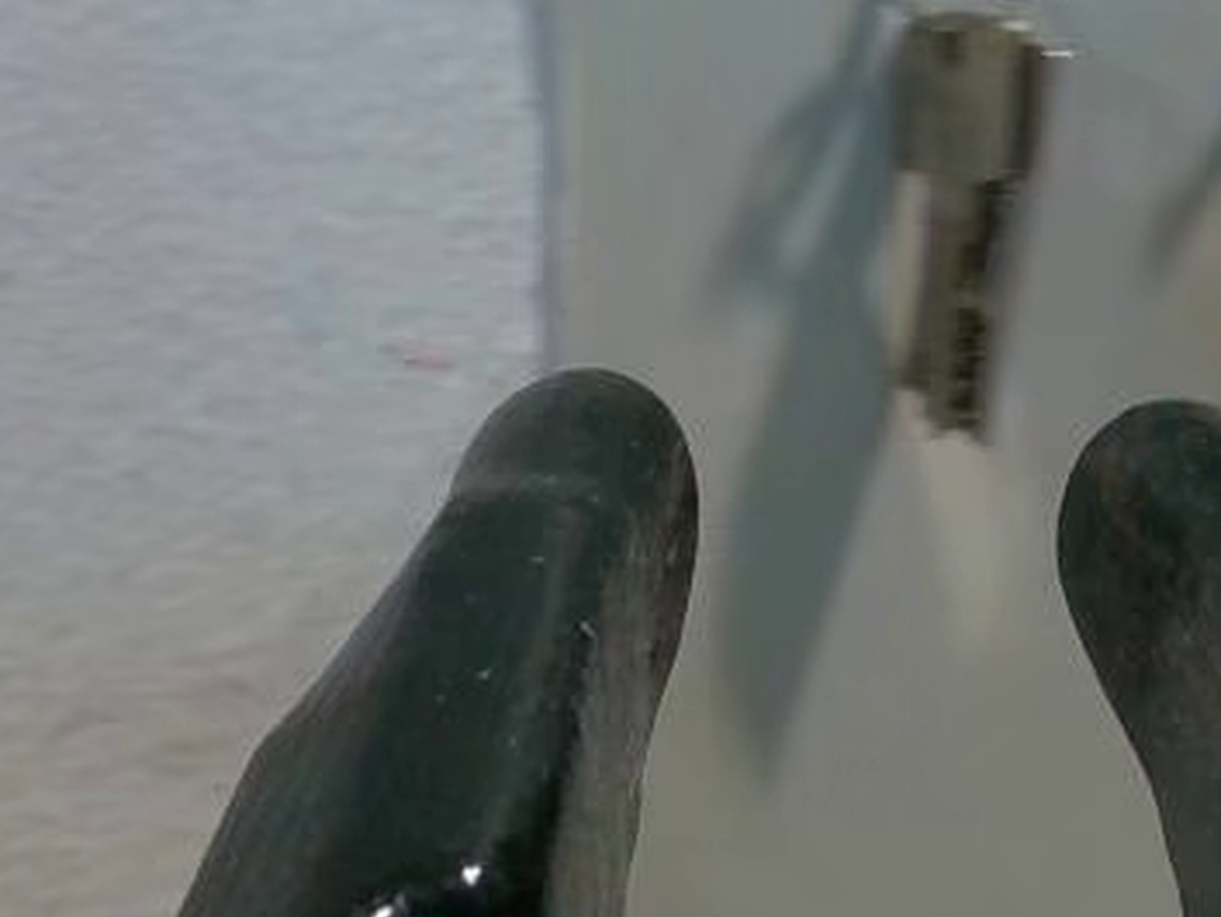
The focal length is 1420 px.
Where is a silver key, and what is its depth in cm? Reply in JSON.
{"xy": [966, 67], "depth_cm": 16.4}
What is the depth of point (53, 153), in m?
0.161
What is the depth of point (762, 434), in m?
0.193
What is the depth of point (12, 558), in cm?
17.0
